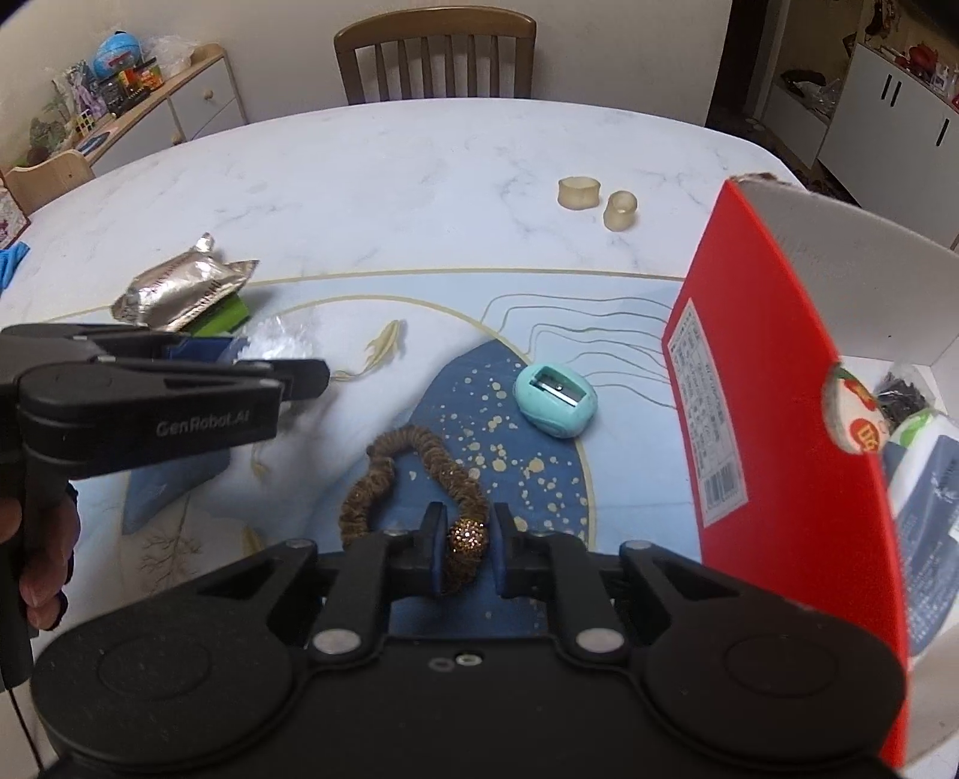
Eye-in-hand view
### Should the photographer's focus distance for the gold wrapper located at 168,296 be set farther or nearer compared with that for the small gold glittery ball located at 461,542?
Farther

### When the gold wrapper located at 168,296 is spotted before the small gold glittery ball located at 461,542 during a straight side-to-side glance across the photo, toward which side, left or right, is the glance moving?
Right

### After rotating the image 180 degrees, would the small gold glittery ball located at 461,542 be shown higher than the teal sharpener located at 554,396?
Yes

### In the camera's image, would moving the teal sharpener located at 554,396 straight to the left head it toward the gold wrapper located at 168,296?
Yes

